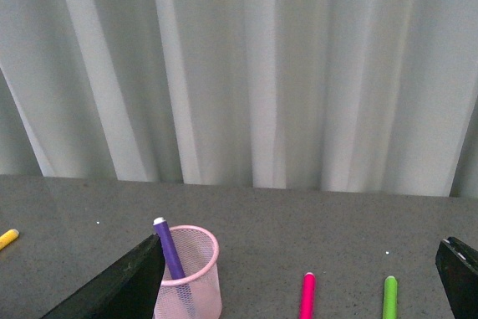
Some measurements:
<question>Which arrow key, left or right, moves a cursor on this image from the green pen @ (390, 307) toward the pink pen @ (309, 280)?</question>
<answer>left</answer>
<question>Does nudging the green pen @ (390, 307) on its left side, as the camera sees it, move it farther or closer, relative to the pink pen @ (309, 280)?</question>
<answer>farther</answer>
